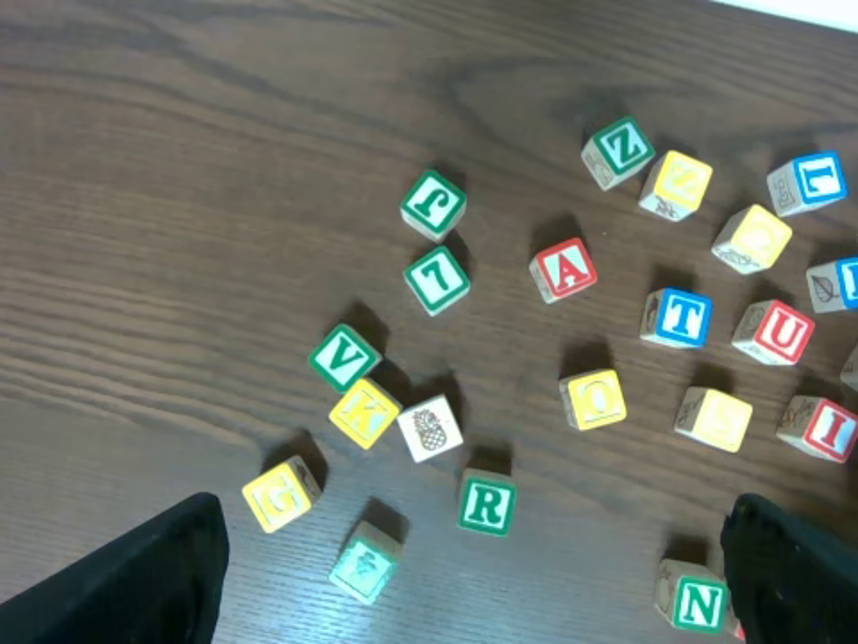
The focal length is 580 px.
(1) Would the block at (x=755, y=235) mostly fit inside a crop of the image's right half?
Solution: yes
(2) In a Cartesian frame with y pointing up over the image, would subtracting the y of the block at (x=755, y=235) from the y of the yellow cube at (x=365, y=412) give a negative or positive number?
Solution: negative
(3) Sweeping a vertical line from the image's left edge toward its right, would it reach the yellow cube at (x=365, y=412) before the red-edged cube at (x=563, y=274)?
Solution: yes
(4) After a pan to centre the red-edged cube at (x=563, y=274) that stops halfway, on which side of centre does the red-edged cube at (x=563, y=274) remain, left or right?
Solution: right
(5) If I want a cropped picture showing the yellow cube at (x=365, y=412) without the block at (x=755, y=235), should I cut from the right or left side?
Solution: right
